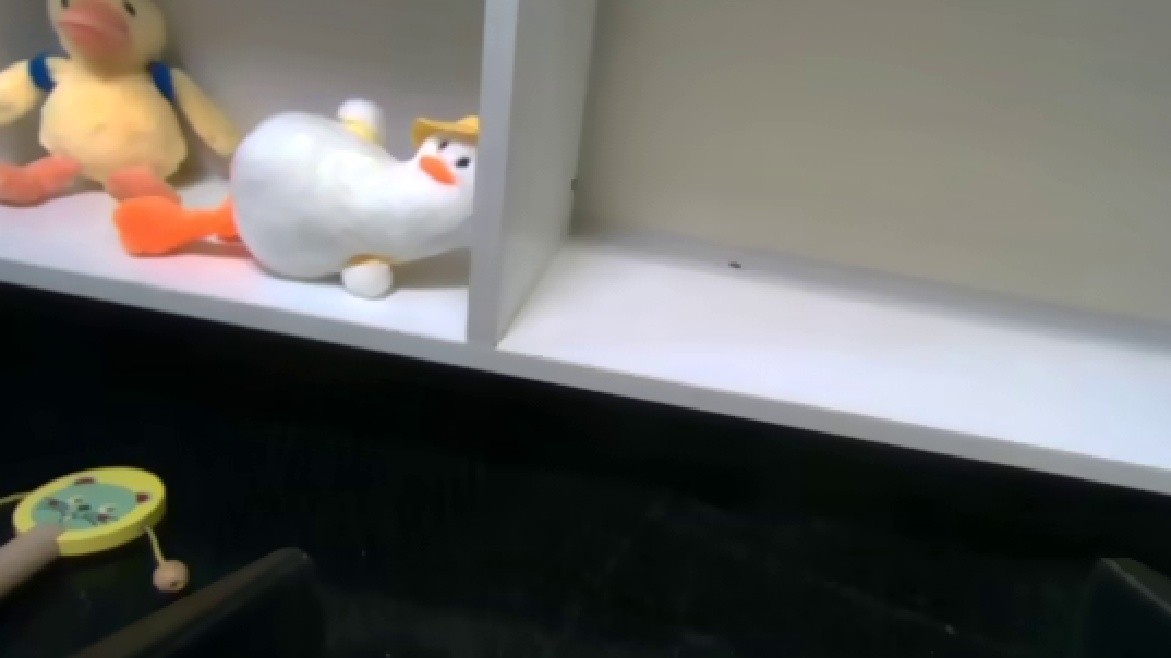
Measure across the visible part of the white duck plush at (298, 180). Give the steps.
Real size ≈ 7.5 cm
Opposite edges: (284, 275), (309, 114)
Size in the image = √((309 - 284)² + (275 - 114)²) = 163 px
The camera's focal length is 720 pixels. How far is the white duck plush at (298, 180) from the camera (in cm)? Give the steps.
Distance from the camera = focal length × real size / size in the image = 720 × 7.5 / 163 = 33.1 cm
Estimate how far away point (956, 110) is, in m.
0.448
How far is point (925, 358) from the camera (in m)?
0.383
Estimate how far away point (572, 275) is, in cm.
40.0
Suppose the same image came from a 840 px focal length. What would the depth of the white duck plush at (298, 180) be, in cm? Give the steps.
Distance from the camera = focal length × real size / size in the image = 840 × 7.5 / 163 = 38.7 cm
